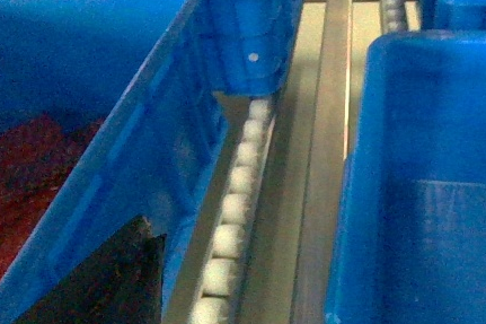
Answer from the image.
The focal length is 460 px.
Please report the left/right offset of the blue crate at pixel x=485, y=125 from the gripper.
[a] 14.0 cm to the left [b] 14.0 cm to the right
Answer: [b] 14.0 cm to the right
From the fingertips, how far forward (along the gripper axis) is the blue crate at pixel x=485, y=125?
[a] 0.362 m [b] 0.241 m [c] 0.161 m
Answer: [b] 0.241 m
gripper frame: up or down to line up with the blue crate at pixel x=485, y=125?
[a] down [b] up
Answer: [a] down
